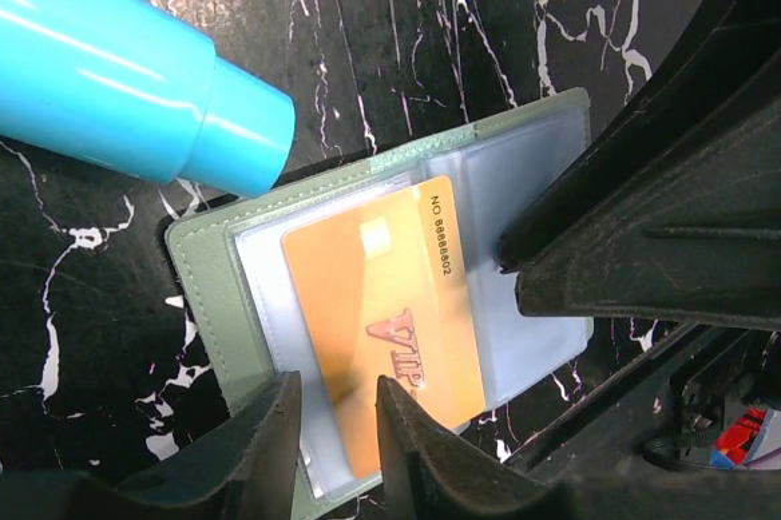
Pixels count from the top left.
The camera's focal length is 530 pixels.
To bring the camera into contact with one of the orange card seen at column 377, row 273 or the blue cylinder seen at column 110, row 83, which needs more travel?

the orange card

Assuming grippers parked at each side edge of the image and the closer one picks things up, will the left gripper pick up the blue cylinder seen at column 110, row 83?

yes

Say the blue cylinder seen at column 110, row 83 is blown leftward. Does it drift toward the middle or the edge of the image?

the edge

